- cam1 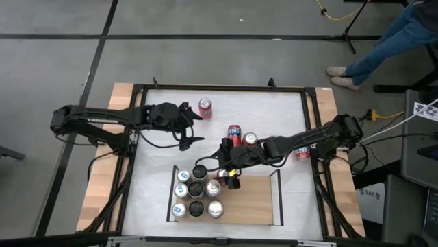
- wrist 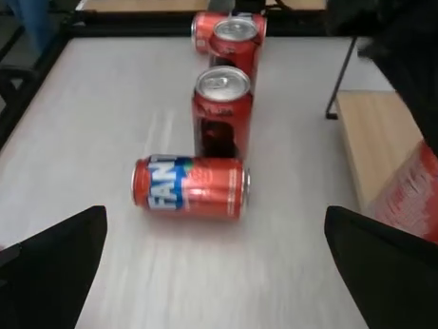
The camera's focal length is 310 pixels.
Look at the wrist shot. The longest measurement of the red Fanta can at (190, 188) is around 11.5 cm.
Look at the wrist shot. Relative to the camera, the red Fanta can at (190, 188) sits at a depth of 31.1 cm.
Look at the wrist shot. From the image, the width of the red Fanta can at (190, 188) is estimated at 6.0 cm.
